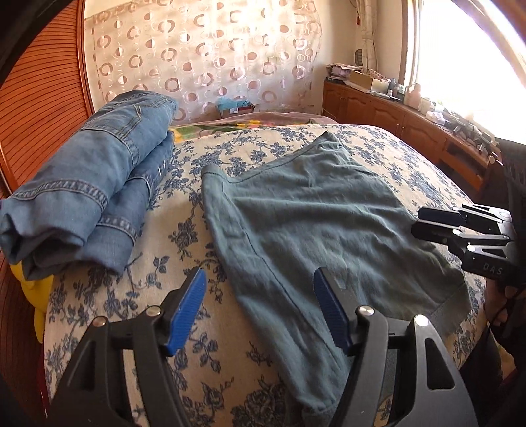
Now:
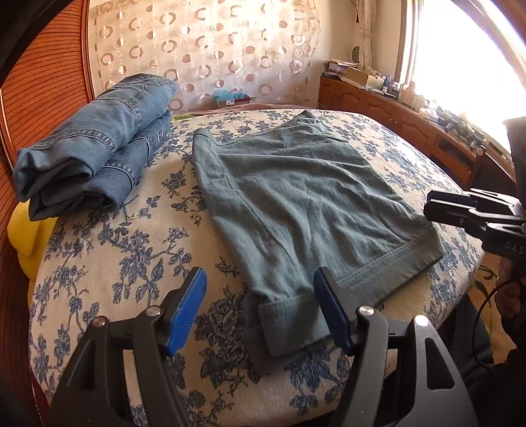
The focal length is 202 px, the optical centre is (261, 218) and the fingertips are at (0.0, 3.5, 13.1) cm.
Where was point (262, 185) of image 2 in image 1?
[292, 250]
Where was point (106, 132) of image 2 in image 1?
[94, 182]
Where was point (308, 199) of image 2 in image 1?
[346, 268]
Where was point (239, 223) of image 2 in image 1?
[271, 308]
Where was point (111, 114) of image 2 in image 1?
[99, 154]
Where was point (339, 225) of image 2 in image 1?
[377, 297]
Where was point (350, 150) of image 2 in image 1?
[382, 188]
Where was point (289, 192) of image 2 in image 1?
[325, 260]
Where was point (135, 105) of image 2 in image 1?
[128, 137]
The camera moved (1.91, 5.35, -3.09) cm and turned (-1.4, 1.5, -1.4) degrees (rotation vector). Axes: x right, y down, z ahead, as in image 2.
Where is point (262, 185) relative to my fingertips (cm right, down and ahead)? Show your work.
In image 1: (292, 250)
Lens distortion: small
With the camera's turn undone = (292, 250) rotated by (1.4, -1.5, 1.4) degrees = (286, 246)
Shift in y = 246 − 185 = 61 px
Pixels from centre = 246 − 218 = 28 px
Depth = (focal length × move down − pixels from centre × move ahead) / shift = (202 × 5.35 − 28 × (-3.09)) / 61 = (1080.7 − (-86.52)) / 61 = 1167.22 / 61 = 19.1 cm
Right of the camera = (x − centre x) × depth / focal length = (262 − 261) × 19.1 / 202 = 0.1 cm
Down from the camera = (y − centre y) × depth / focal length = (185 − 218) × 19.1 / 202 = -3.1 cm
Offset = (right, down, depth) − fingertips = (0.1, -3.1, 19.1) − (0.0, 3.5, 13.1) = (0.1, -6.6, 6.0) cm
Would closing now pinch that exact spot? no
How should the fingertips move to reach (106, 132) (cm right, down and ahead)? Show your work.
In image 1: (94, 182)
Lens distortion: too large to triangulate
Depth by eye ≈ 15.2 cm
Right of the camera ≈ -16.3 cm
Down from the camera ≈ -9.0 cm
Offset = (right, down, depth) − fingertips = (-16.3, -9.0, 15.2) − (0.0, 3.5, 13.1) = (-16.3, -12.5, 2.1) cm
Would closing now pinch that exact spot? no
